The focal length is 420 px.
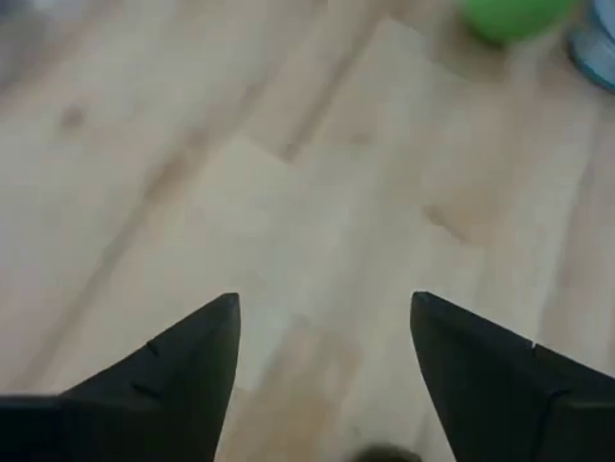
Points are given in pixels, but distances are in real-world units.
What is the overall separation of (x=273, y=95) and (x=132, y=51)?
96 millimetres

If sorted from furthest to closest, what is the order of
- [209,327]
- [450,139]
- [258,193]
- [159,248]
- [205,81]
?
[450,139]
[205,81]
[258,193]
[159,248]
[209,327]

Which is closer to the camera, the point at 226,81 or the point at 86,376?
the point at 86,376

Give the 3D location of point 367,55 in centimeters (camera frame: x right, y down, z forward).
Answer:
(4.2, -12.6, 30.0)

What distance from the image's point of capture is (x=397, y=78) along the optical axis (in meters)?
0.298

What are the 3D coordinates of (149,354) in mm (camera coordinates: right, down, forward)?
(-27, 21, 69)

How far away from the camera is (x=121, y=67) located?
0.259 m

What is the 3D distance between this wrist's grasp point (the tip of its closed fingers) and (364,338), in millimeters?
129

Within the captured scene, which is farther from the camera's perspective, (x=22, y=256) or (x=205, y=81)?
(x=205, y=81)

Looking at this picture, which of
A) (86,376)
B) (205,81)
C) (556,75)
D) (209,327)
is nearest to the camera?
(209,327)

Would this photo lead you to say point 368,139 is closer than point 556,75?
Yes

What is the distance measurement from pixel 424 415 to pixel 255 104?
20.9cm

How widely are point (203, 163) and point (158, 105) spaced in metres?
0.049

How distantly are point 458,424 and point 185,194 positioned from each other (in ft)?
0.638

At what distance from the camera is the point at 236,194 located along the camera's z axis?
0.244m

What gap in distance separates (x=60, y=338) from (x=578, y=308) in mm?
297

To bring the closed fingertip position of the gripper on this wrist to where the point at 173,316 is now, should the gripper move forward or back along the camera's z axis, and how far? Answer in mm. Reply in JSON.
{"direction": "forward", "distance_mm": 105}

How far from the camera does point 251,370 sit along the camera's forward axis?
21.3 cm

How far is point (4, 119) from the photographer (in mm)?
232

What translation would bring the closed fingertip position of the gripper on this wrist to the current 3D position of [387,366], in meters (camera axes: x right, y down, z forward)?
(0.038, 0.054, 0.117)

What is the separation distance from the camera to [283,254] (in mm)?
237

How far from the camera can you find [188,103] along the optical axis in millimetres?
259

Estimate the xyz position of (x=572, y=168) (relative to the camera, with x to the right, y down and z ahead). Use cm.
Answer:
(18.7, -4.4, 30.0)

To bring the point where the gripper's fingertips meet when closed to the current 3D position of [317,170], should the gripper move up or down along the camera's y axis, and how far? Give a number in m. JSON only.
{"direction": "up", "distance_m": 0.058}

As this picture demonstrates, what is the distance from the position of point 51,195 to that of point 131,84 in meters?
0.086

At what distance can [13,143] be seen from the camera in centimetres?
22.9

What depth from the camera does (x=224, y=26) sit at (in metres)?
0.286
